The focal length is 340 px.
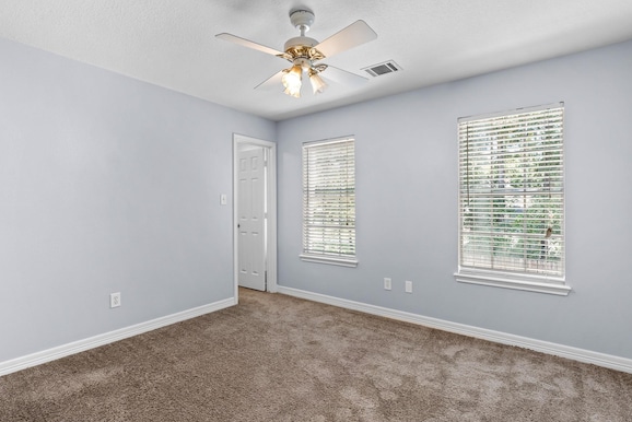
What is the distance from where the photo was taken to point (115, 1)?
80.9 inches

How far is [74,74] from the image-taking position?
9.46 feet

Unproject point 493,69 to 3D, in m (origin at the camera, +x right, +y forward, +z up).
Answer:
(1.60, 3.08, 1.27)

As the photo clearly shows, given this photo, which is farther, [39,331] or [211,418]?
[39,331]

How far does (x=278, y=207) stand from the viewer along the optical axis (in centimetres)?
493

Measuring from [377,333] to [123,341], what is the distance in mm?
2380

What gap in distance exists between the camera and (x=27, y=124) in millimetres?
2635

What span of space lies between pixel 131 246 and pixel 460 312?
3.25 m

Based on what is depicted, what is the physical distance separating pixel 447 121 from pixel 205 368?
310 cm

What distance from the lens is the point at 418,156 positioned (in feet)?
11.8

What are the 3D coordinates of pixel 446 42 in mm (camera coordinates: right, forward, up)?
(987, 2580, 1277)

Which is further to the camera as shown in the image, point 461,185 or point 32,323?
point 461,185

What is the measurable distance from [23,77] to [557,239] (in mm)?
4444

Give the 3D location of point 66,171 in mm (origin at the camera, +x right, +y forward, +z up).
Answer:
(-2086, 2848, 334)

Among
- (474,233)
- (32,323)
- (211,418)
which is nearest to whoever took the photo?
(211,418)

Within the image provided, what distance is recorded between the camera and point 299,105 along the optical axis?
414 centimetres

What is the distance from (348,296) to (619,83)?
3.19 metres

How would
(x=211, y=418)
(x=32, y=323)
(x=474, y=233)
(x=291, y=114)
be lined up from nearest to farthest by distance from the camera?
(x=211, y=418) → (x=32, y=323) → (x=474, y=233) → (x=291, y=114)

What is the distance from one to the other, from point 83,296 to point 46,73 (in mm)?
1867

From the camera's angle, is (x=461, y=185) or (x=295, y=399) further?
(x=461, y=185)

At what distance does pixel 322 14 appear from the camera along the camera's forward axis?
7.19ft

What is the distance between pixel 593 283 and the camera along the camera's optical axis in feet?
8.86

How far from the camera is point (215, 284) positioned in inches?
162
